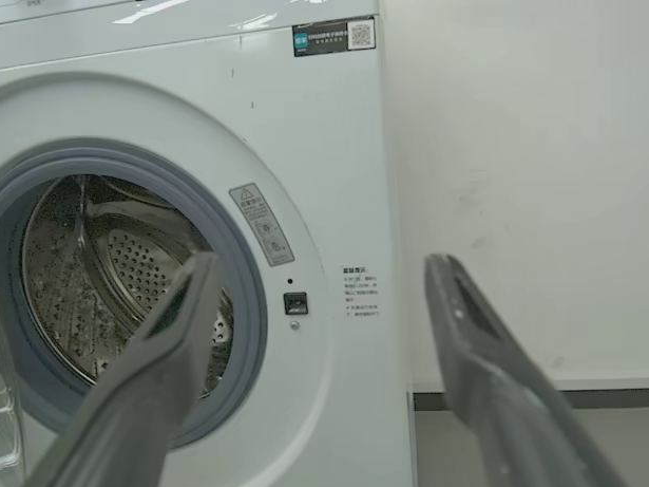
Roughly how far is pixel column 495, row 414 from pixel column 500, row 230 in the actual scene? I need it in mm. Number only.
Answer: 1009
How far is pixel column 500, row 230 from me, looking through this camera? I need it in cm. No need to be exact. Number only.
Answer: 103
